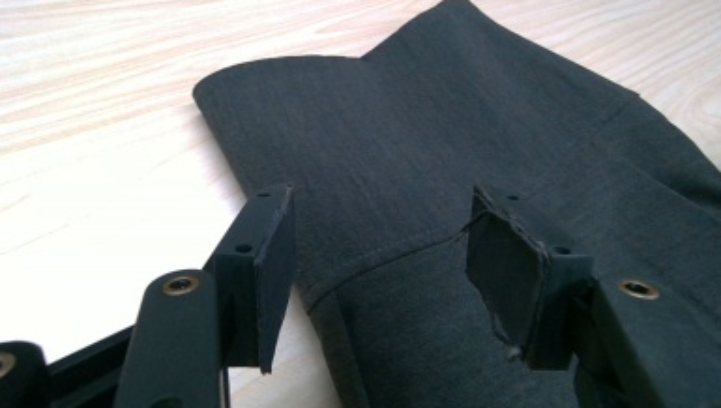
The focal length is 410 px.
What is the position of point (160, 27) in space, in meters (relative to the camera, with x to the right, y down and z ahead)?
(-0.117, -0.104, 0.231)

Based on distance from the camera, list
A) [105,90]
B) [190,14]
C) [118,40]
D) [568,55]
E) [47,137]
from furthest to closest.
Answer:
1. [568,55]
2. [190,14]
3. [118,40]
4. [105,90]
5. [47,137]

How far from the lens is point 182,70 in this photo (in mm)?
214

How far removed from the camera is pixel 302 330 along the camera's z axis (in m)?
0.14

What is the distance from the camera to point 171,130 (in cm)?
19.0

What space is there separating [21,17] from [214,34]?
102mm

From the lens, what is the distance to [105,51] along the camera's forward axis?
21.2cm

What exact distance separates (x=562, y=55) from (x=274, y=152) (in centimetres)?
22.9

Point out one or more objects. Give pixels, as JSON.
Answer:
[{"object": "dark pleated skirt", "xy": [476, 160]}]

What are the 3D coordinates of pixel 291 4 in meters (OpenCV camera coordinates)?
(-0.046, -0.133, 0.268)

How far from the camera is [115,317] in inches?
5.48

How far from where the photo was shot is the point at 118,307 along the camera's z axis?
14.1 cm

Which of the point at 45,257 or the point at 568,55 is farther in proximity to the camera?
the point at 568,55

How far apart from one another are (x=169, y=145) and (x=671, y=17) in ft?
1.39

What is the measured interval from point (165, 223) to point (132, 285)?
0.091ft

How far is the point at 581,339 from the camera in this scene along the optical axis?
2.80 inches

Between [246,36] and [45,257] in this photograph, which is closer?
[45,257]

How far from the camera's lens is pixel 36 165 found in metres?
0.17
